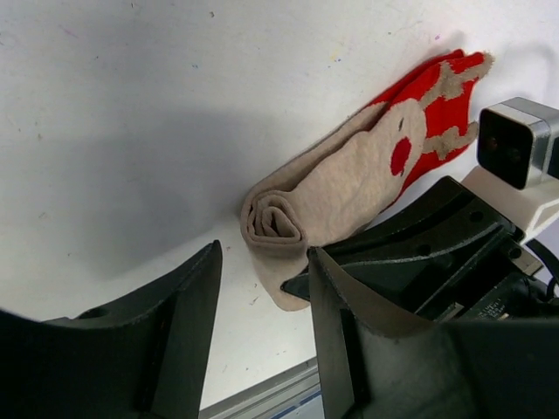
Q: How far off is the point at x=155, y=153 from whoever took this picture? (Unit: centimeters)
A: 13 centimeters.
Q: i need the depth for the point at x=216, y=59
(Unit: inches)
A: 5 inches.
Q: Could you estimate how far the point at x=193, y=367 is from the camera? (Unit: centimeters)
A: 10 centimeters.
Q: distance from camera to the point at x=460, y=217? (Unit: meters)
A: 0.19 meters.
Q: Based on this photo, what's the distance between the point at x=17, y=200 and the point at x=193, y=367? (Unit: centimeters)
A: 8 centimeters.
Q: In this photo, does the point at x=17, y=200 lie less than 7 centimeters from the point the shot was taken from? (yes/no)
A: No.
